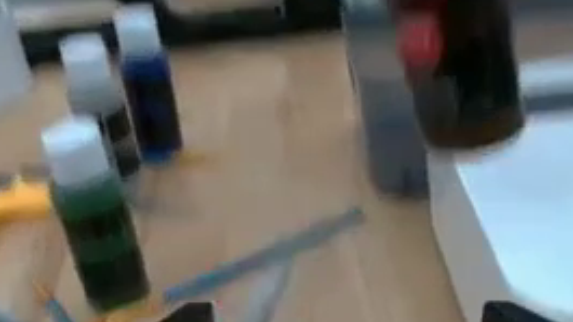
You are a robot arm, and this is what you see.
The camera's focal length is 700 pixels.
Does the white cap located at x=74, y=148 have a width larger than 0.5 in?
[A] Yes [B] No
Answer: A
